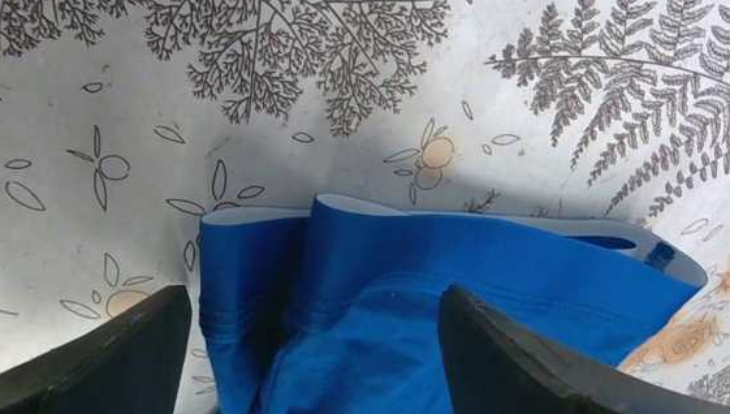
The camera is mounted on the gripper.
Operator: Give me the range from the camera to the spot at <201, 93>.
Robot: 0.126m
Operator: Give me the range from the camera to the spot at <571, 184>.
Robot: 0.189m
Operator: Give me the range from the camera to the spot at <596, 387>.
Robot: 0.081m
